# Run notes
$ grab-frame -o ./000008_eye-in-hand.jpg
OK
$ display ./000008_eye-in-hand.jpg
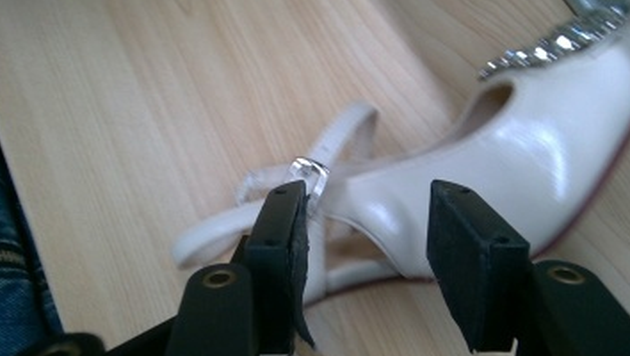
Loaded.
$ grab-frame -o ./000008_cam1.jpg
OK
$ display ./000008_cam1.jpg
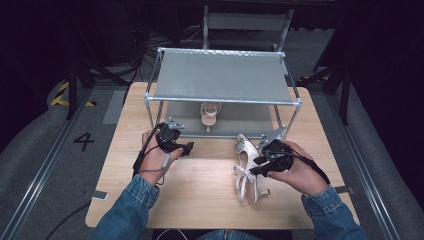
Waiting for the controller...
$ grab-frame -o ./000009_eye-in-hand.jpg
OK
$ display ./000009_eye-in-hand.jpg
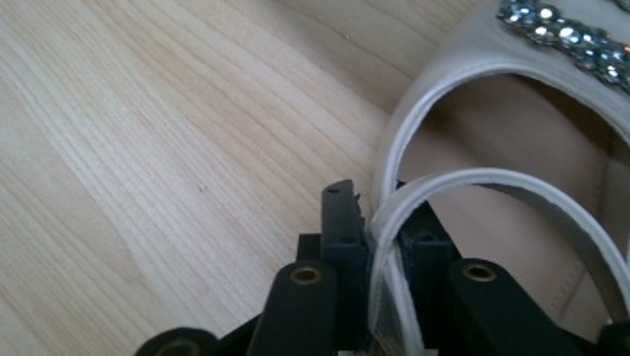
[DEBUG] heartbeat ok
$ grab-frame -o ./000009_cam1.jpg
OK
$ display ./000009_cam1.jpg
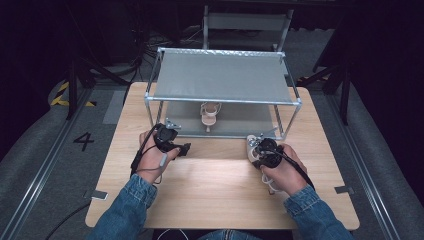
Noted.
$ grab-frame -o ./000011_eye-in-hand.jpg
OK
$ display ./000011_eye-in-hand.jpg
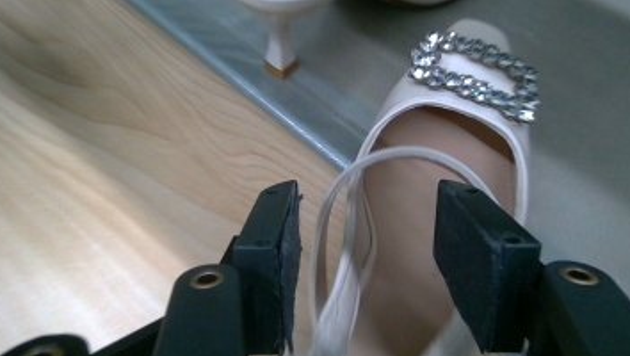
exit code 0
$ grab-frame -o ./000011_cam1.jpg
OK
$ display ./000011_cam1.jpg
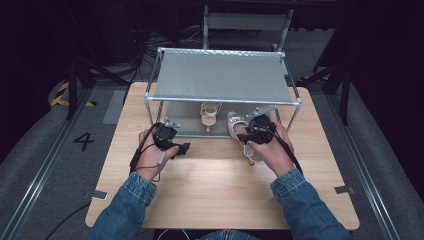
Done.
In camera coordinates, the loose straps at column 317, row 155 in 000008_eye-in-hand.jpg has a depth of 13 cm.
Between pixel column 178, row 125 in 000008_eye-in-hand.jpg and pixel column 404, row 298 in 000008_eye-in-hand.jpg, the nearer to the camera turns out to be pixel column 404, row 298 in 000008_eye-in-hand.jpg.
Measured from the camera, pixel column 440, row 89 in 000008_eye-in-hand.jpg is 20 cm away.
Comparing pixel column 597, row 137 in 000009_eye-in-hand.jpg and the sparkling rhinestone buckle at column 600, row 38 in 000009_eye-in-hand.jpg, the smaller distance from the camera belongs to the sparkling rhinestone buckle at column 600, row 38 in 000009_eye-in-hand.jpg.
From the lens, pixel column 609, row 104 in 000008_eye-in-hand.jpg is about 11 cm away.
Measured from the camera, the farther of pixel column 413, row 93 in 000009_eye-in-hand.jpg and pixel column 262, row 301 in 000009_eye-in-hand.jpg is pixel column 262, row 301 in 000009_eye-in-hand.jpg.
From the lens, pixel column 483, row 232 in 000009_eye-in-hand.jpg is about 12 cm away.
